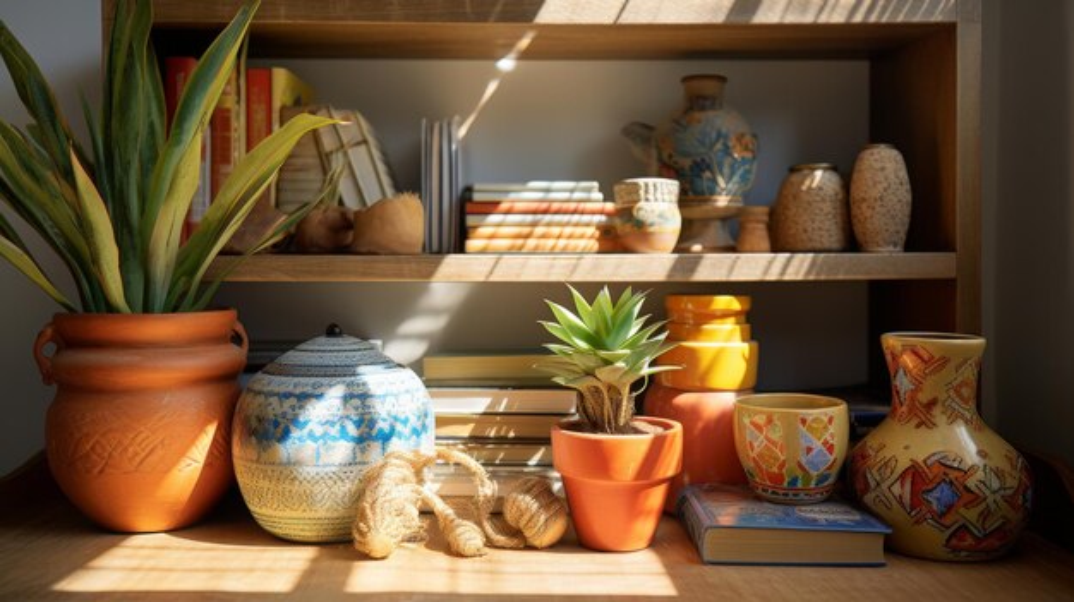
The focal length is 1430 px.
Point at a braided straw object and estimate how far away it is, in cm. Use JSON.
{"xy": [460, 534], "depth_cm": 141.7}
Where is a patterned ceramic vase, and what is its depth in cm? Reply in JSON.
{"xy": [941, 457], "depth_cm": 138.8}
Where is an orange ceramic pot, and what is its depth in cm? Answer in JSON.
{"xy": [141, 414], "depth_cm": 144.8}
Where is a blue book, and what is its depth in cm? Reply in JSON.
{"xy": [778, 529], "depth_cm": 138.0}
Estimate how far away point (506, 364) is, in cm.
164.3
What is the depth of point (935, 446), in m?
1.395
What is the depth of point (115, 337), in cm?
145.9
